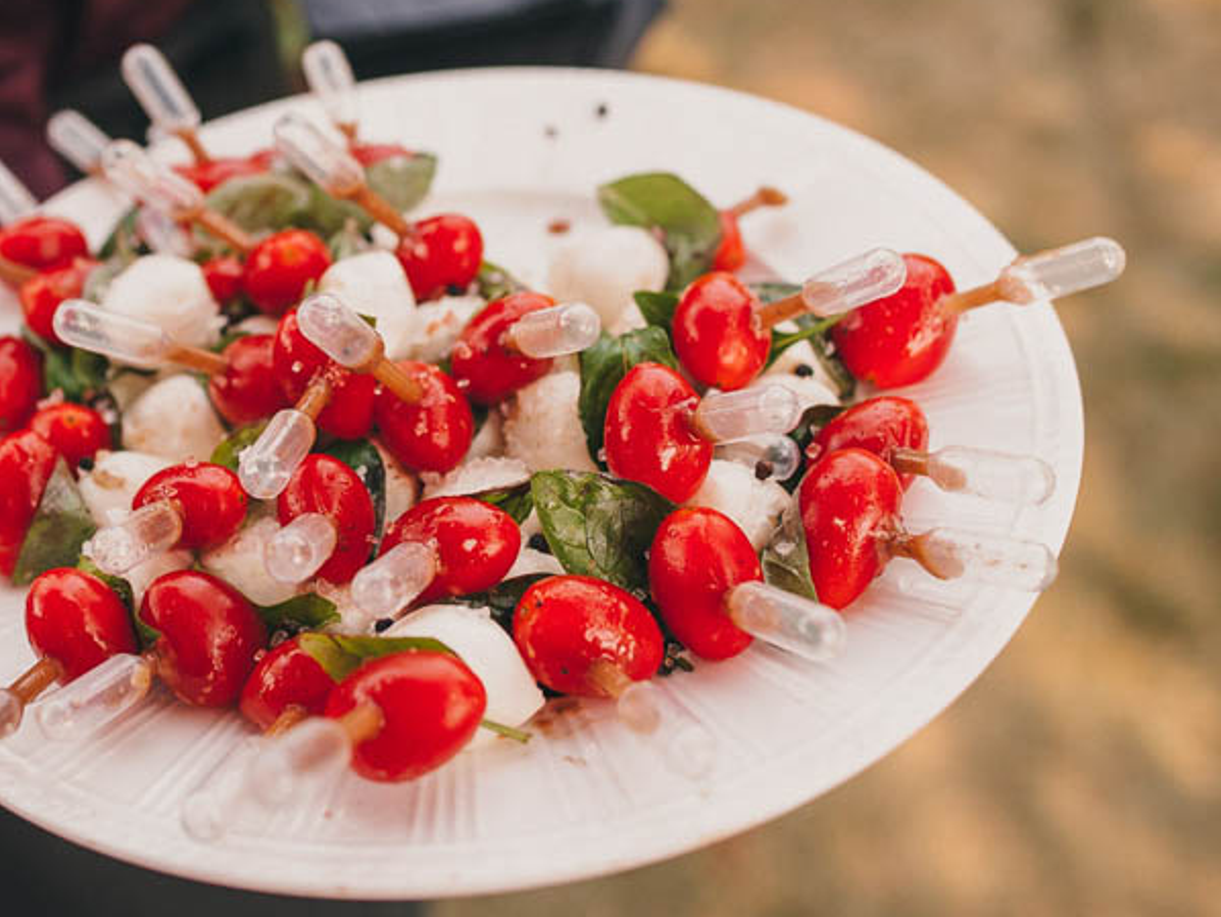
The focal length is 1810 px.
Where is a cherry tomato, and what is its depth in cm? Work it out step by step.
Pixel: (411, 711)
Opposite edges: (354, 746), (480, 685)
Size in pixels = √((480 - 354)² + (746 - 685)²) = 140 px
Actual size ≈ 3.2 cm
Distance = focal length × actual size / size in pixels = 1810 × 3.2 / 140 = 41.4 cm
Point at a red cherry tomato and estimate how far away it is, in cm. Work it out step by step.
Pixel: (848, 521)
Opposite edges: (840, 607), (856, 448)
Size in pixels = √((856 - 840)² + (607 - 448)²) = 160 px
Actual size ≈ 3.9 cm
Distance = focal length × actual size / size in pixels = 1810 × 3.9 / 160 = 44.1 cm
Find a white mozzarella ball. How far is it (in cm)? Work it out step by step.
Pixel: (480, 658)
Opposite edges: (429, 607), (533, 713)
Size in pixels = √((533 - 429)² + (713 - 607)²) = 148 px
Actual size ≈ 3.6 cm
Distance = focal length × actual size / size in pixels = 1810 × 3.6 / 148 = 44.0 cm
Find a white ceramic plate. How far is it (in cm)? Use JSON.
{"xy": [587, 754], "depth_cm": 43.1}
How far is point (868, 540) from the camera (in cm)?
44.3
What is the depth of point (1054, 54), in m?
1.451
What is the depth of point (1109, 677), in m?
1.008
